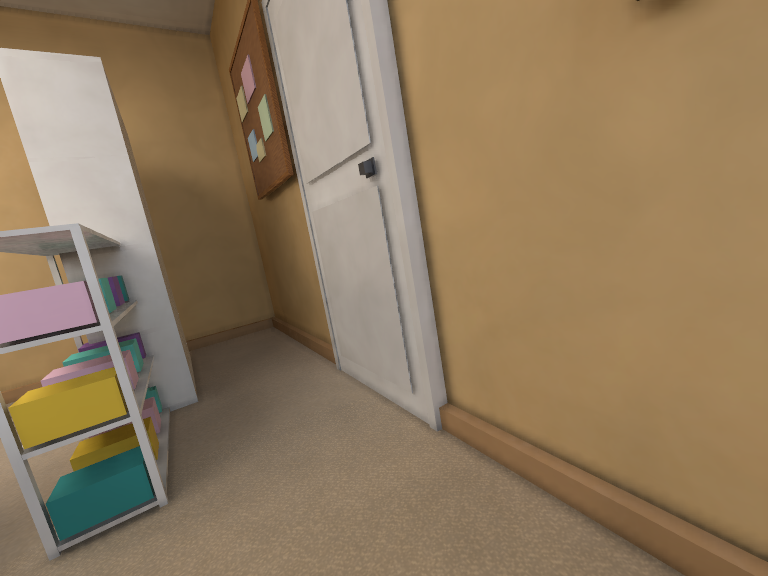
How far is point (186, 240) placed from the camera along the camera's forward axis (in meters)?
3.12

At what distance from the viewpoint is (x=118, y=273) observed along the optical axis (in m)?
1.72

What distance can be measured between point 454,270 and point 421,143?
434 mm

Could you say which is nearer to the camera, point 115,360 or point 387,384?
point 115,360

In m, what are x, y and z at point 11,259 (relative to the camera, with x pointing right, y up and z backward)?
(-2.823, 0.216, -2.530)

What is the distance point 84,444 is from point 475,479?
58.21 inches

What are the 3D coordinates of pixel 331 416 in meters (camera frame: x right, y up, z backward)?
(-0.240, -0.588, -1.527)

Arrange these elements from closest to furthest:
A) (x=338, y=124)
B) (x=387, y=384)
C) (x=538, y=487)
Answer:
(x=538, y=487) < (x=338, y=124) < (x=387, y=384)

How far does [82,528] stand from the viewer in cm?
103.2

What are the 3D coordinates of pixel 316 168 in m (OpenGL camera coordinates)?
(-0.330, 0.585, -1.635)

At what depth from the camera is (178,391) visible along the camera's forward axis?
6.208 ft

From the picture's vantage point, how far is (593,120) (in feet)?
2.21

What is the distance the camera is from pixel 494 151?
2.893 ft

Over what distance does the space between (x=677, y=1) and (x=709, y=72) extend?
0.13 meters

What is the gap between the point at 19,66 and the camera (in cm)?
150.0

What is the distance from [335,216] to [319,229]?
0.23 meters

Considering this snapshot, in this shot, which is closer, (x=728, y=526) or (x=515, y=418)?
(x=728, y=526)

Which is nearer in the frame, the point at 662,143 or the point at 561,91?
the point at 662,143

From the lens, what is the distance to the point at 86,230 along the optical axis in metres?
1.07

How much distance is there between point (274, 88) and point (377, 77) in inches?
46.77

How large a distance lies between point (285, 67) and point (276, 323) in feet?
7.58

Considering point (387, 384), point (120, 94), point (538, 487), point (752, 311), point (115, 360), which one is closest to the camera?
point (752, 311)

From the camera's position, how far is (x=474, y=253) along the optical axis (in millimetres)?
1022
